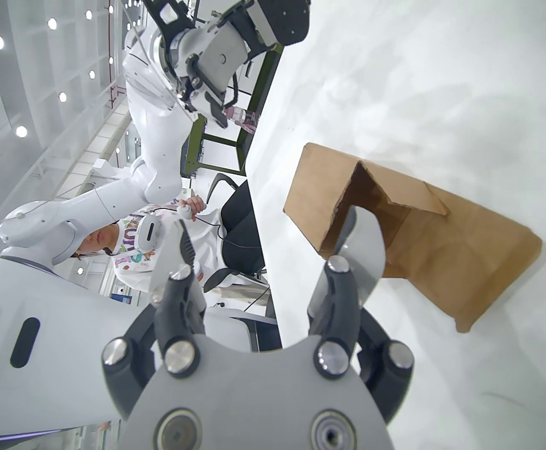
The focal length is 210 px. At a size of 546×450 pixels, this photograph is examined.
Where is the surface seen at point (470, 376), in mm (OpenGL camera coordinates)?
(144, -117, -125)

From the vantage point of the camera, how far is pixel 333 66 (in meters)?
0.301

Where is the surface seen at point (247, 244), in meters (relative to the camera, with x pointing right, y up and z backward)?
(-0.083, -0.118, -0.772)

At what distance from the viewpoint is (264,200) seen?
1.699 ft

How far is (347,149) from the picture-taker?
0.868ft

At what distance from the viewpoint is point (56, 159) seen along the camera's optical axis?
4600 millimetres

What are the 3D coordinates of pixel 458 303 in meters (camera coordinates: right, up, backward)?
(0.139, -0.066, -0.137)

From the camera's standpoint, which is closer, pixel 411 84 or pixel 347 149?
pixel 411 84

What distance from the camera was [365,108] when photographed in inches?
9.53

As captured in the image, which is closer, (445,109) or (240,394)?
(240,394)

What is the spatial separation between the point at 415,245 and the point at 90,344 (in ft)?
1.645

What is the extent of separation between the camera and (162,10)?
7.98 inches

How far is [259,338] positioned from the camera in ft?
2.161

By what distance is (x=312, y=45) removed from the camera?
0.360 metres

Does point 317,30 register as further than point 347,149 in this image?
Yes

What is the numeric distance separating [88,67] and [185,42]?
729.5cm

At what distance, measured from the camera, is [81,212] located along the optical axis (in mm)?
427

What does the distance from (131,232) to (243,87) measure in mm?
1287

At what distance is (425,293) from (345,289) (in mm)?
139

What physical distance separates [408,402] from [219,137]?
1.433 meters

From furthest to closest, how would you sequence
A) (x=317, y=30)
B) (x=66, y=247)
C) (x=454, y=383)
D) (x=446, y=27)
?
(x=66, y=247)
(x=317, y=30)
(x=446, y=27)
(x=454, y=383)

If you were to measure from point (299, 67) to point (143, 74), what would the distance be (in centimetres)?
28.7

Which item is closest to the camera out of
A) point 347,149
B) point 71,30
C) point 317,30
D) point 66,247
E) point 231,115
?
point 347,149
